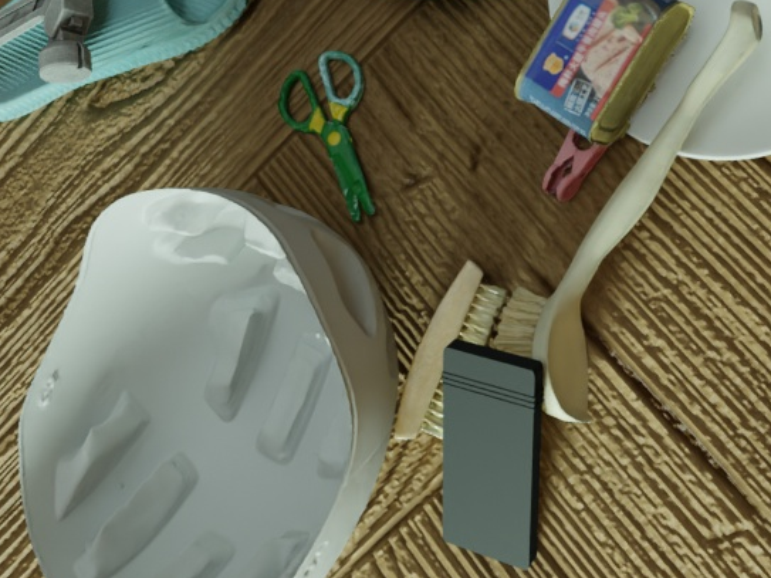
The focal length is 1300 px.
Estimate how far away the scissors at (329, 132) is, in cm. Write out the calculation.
Edges: (337, 50), (353, 222)
True span across the line of sight: about 11.7 cm
Span in pixels = sqrt((353 - 337)^2 + (222 - 50)^2) = 173 px
Depth = focal length * true span / span in pixels = 1300 * 11.7 / 173 = 87.9 cm
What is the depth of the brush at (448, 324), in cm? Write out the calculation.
Edges: (482, 271), (397, 441)
True span across the line of sight: about 11.6 cm
Span in pixels = sqrt((482 - 397)^2 + (441 - 271)^2) = 190 px
Depth = focal length * true span / span in pixels = 1300 * 11.6 / 190 = 79.4 cm
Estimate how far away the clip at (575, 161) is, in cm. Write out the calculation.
Edges: (589, 140), (551, 196)
True span across the line of sight: about 4.2 cm
Span in pixels = sqrt((589 - 551)^2 + (196 - 140)^2) = 68 px
Depth = focal length * true span / span in pixels = 1300 * 4.2 / 68 = 80.3 cm
